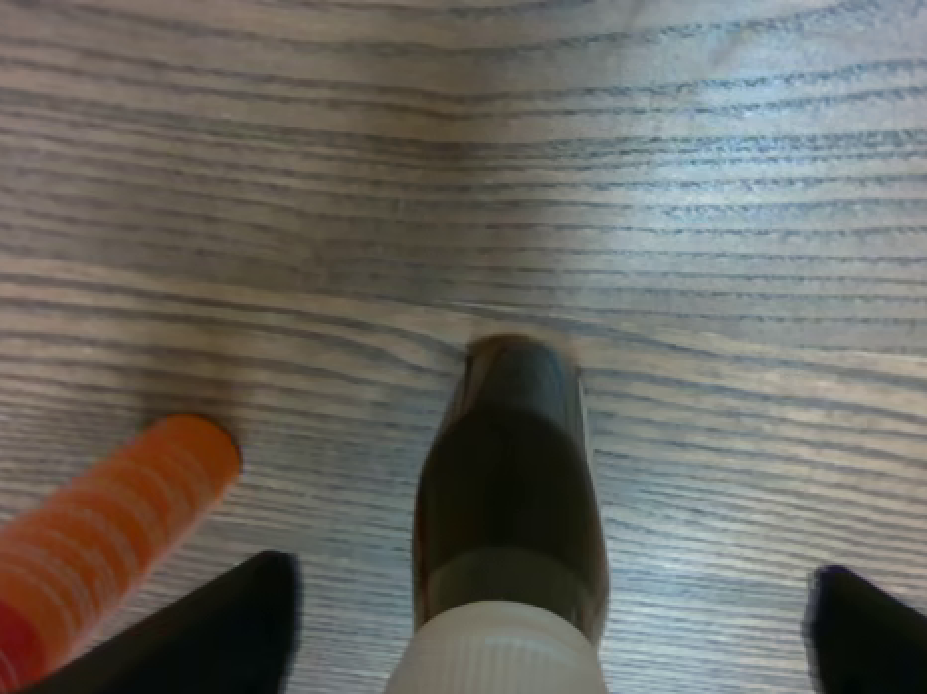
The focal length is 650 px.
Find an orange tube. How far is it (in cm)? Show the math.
Pixel: (62, 567)
Endpoints: (29, 513), (102, 620)
Size in the image = sqrt((102 - 29)^2 + (620 - 513)^2) = 130 px
Physical size: about 2.6 cm
Distance from the camera = focal length * physical size / size in the image = 650 * 2.6 / 130 = 13.0 cm
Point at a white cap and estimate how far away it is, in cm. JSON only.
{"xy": [498, 669], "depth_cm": 7.1}
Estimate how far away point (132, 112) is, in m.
0.15
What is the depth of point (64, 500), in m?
0.14
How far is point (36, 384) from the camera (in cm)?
17.3
